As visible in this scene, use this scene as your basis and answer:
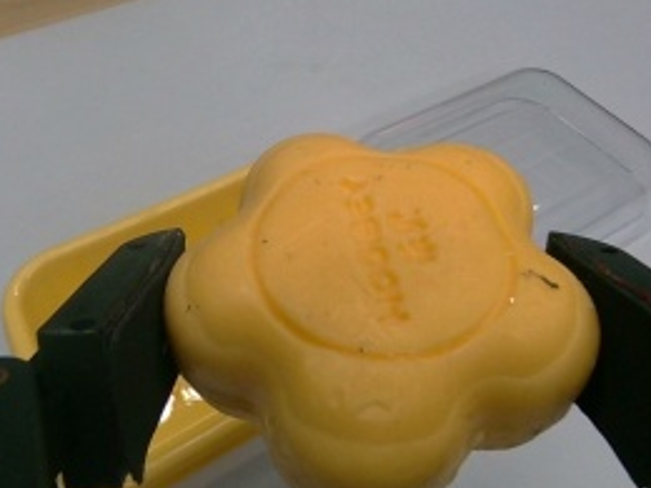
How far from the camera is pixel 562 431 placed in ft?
0.637

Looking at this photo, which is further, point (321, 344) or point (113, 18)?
point (113, 18)

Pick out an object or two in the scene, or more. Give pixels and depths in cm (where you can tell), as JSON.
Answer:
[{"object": "yellow soap dish", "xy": [48, 294], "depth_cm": 18.7}, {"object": "flower-shaped orange soap bar", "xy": [381, 311], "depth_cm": 6.9}, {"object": "clear plastic lid", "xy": [542, 141]}]

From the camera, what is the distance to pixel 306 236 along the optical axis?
7.4 cm

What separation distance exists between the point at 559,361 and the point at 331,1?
0.332m

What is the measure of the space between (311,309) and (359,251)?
0.034 ft

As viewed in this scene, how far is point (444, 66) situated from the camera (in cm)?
31.5

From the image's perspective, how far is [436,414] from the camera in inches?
2.53

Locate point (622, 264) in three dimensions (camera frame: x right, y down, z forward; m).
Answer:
(0.045, 0.003, 0.084)

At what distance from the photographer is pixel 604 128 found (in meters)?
0.288

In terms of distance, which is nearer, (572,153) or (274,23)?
(572,153)

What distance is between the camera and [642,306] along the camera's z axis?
0.073 m

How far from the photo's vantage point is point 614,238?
0.246 meters

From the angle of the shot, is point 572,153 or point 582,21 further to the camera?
point 582,21

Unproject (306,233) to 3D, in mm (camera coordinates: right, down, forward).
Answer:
(-3, -1, 74)

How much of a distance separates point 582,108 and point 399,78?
0.330ft

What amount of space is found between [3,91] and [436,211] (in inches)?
11.70

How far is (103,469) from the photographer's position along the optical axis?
2.67 inches
